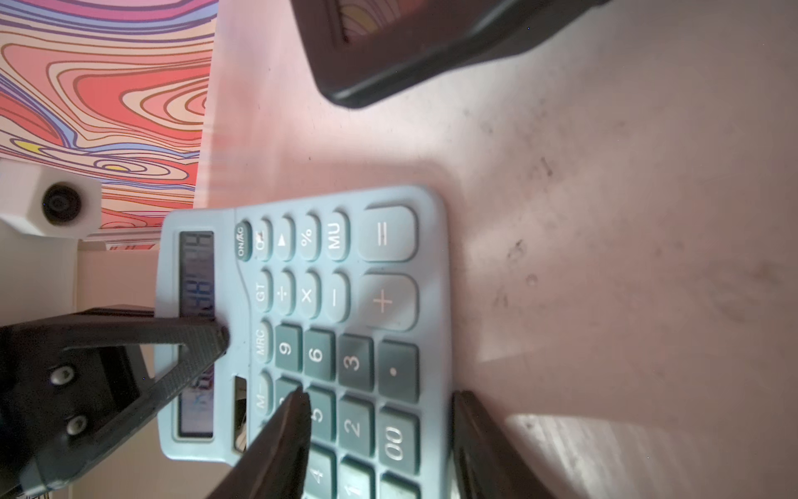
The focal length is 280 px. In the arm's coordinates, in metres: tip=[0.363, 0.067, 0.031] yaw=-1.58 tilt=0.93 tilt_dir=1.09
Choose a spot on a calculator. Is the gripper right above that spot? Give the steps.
Calculator: pixel (320, 276)
Where the gripper would land: (387, 408)
Error right in the picture ≈ -0.035 m
Error up in the picture ≈ 0.038 m
Picture right, in the arm's axes = (cos(yaw), sin(yaw)) = (cos(-1.58), sin(-1.58)) = (-0.009, -1.000)
Picture up, in the arm's axes = (-sin(yaw), cos(yaw)) = (1.000, -0.009)
Move = error right * picture right + error up * picture up = -0.035 * (-0.009, -1.000) + 0.038 * (1.000, -0.009) = (0.038, 0.035) m
Goal = tip + move = (0.363, 0.067) + (0.038, 0.035) = (0.401, 0.102) m
Length of the move = sqrt(0.038^2 + 0.035^2) = 0.052 m
Lined up (within 0.02 m)? 0.052 >= 0.02, so no
